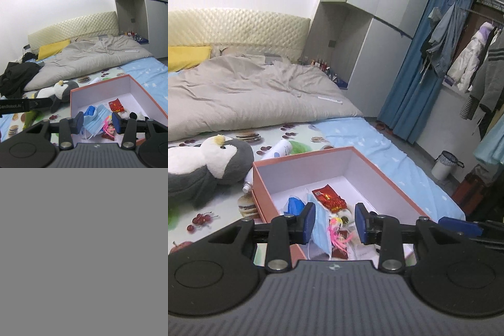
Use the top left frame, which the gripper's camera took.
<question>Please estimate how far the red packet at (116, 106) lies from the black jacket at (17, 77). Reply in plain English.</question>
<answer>34.6 inches or so.</answer>
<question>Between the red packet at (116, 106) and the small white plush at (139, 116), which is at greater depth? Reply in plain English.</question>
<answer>the red packet</answer>
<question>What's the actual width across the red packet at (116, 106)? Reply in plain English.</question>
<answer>That'd be about 2.2 inches.</answer>
